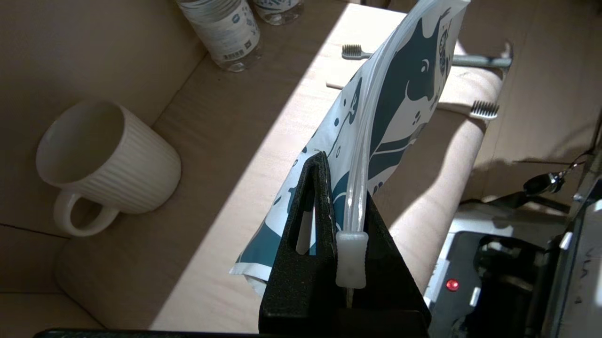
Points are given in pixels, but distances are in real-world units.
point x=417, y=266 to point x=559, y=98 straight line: 119.0 centimeters
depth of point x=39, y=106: 27.9 centimeters
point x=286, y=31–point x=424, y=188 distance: 27.3 centimeters
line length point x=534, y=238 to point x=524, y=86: 68.3 centimeters
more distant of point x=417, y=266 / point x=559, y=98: point x=559, y=98
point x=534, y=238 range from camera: 70.0 centimeters
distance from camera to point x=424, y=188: 29.1 centimeters
